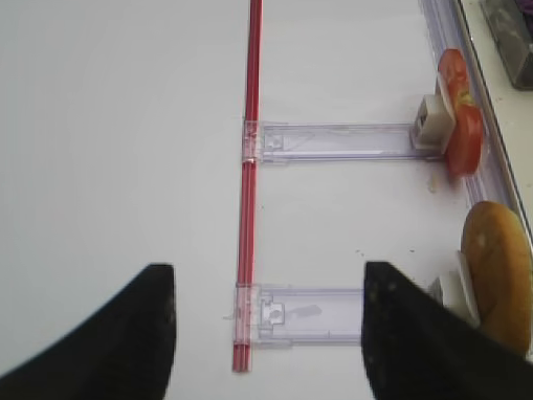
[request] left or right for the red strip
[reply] left
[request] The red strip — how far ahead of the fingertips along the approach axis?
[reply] ~24.0 centimeters
